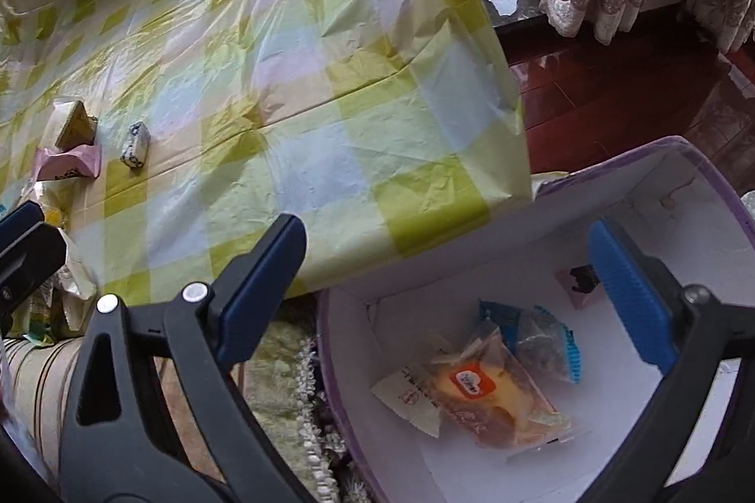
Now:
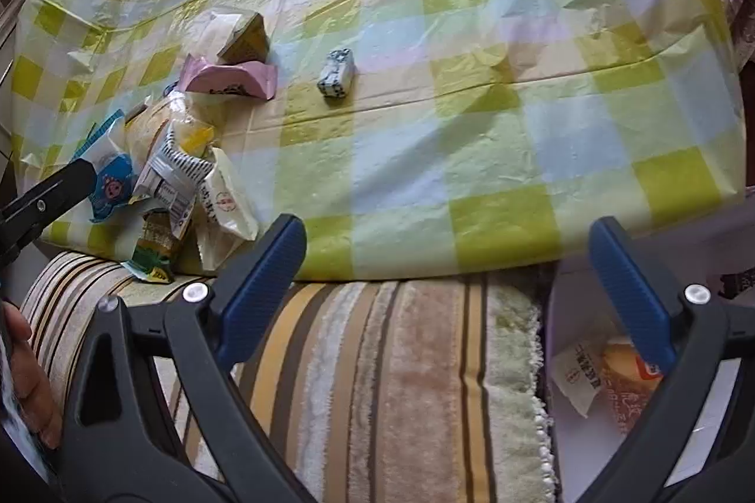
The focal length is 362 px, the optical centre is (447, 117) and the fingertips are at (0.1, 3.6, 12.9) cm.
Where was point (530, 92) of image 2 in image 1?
[276, 133]
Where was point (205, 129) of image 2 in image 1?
[53, 212]
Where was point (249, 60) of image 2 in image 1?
[79, 144]
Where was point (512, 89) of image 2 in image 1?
[260, 133]
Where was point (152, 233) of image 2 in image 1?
[37, 306]
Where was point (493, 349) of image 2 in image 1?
[250, 379]
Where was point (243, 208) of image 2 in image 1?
[77, 275]
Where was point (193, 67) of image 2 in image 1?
[40, 158]
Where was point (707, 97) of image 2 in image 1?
[459, 98]
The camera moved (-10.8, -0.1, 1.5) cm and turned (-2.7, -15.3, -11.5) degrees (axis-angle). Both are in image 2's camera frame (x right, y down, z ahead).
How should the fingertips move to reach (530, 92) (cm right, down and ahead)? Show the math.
In image 1: (276, 133)
Lens distortion: too large to triangulate
Depth by eye ≈ 23.8 cm
Right of the camera ≈ 5.6 cm
Down from the camera ≈ -1.7 cm
Offset = (right, down, depth) - fingertips = (5.6, -1.7, 23.8) - (0.1, 3.6, 12.9) = (5.5, -5.3, 10.9) cm
Between the fingers? no
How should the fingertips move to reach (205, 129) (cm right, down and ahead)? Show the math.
In image 1: (53, 212)
Lens distortion: too large to triangulate
Depth by eye ≈ 21.9 cm
Right of the camera ≈ -17.6 cm
Down from the camera ≈ 0.8 cm
Offset = (right, down, depth) - fingertips = (-17.6, 0.8, 21.9) - (0.1, 3.6, 12.9) = (-17.7, -2.8, 9.0) cm
Between the fingers? no
